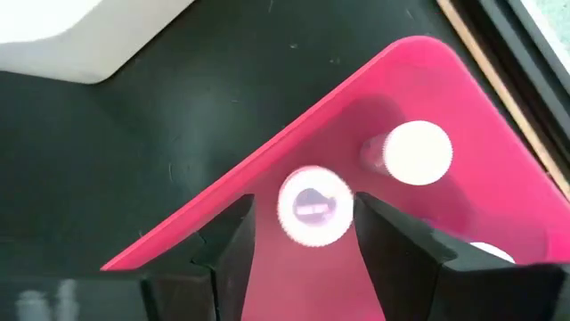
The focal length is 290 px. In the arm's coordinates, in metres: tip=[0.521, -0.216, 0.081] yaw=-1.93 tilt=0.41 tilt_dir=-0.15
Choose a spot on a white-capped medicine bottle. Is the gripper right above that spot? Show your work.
White-capped medicine bottle: pixel (313, 206)
Spot straight below the gripper: (311, 207)
Gap right in the picture ≈ 0.001 m
Gap up in the picture ≈ -0.001 m
Picture right, in the arm's axes = (cos(yaw), sin(yaw)) = (cos(-1.93), sin(-1.93)) = (-0.352, -0.936)
Picture up, in the arm's axes = (-sin(yaw), cos(yaw)) = (0.936, -0.352)
Move = gap right · picture right + gap up · picture up = 0.001 · (-0.352, -0.936) + (-0.001) · (0.936, -0.352) = (-0.001, -0.001) m
Target = tip + move = (0.521, -0.216) + (-0.001, -0.001) = (0.520, -0.217) m
Distance to move = √((-0.001)² + (-0.001)²) = 0.001 m
Lined up (within 0.02 m)? 0.001 < 0.02, so yes
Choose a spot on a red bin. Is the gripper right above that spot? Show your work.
Red bin: pixel (294, 152)
Spot straight below the gripper: (311, 207)
Gap right in the picture ≈ -0.010 m
Gap up in the picture ≈ 0.024 m
Picture right, in the arm's axes = (cos(yaw), sin(yaw)) = (cos(-1.93), sin(-1.93)) = (-0.352, -0.936)
Picture up, in the arm's axes = (-sin(yaw), cos(yaw)) = (0.936, -0.352)
Move = gap right · picture right + gap up · picture up = -0.010 · (-0.352, -0.936) + 0.024 · (0.936, -0.352) = (0.026, 0.001) m
Target = tip + move = (0.521, -0.216) + (0.026, 0.001) = (0.547, -0.215) m
Distance to move = √(0.026² + 0.001²) = 0.026 m
Lined up (within 0.02 m)? 0.026 ≥ 0.02, so no
